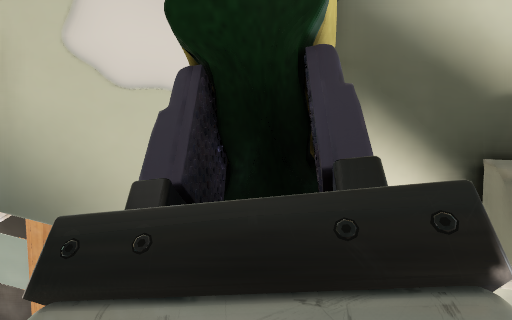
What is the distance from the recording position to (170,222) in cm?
7.1

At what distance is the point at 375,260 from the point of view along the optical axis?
0.06m

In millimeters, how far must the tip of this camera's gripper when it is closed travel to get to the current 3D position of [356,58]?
87

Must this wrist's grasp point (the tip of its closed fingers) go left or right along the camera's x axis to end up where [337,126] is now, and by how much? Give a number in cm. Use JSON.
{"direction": "right", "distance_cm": 1.9}

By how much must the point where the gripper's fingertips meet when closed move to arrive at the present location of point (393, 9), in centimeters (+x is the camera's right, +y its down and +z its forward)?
(7.3, -5.6, 4.7)

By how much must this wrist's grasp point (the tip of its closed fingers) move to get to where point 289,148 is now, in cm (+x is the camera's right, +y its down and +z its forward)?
(1.1, 2.2, -0.3)

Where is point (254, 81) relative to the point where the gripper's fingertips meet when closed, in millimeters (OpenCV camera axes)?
(-3, -3, -7)

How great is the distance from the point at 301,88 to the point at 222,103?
0.098 ft

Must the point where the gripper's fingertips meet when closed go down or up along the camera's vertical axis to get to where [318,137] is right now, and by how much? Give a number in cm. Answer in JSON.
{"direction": "down", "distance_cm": 2.0}

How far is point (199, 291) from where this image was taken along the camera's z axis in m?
0.06

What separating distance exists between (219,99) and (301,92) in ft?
0.10

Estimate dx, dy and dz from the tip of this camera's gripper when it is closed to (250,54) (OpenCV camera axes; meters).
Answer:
(-0.004, -0.013, -0.010)

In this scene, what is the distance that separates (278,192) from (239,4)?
0.07 metres

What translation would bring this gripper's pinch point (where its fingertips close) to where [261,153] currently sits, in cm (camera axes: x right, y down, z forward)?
(0.0, 2.4, 0.3)

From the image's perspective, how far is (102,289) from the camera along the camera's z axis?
65 mm

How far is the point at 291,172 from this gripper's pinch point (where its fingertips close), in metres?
0.03

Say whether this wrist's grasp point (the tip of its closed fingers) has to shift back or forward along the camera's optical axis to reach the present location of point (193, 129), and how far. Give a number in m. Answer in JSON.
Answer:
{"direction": "back", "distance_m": 0.029}

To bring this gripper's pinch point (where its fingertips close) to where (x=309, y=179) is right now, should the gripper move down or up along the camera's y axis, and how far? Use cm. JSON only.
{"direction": "down", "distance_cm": 3.4}

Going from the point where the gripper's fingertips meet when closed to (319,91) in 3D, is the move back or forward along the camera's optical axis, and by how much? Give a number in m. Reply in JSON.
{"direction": "back", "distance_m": 0.033}

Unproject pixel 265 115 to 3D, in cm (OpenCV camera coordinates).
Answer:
(0.4, -1.8, 12.6)
